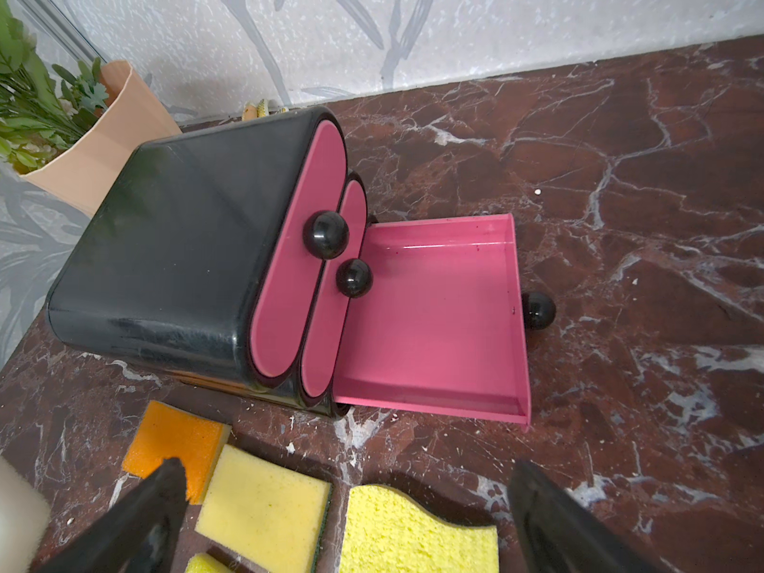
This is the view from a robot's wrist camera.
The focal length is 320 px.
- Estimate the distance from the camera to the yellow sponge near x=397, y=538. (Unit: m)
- 0.237 m
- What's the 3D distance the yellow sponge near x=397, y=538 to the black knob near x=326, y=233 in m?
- 0.213 m
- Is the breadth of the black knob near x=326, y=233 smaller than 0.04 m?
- yes
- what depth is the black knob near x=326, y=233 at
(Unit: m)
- 0.204 m
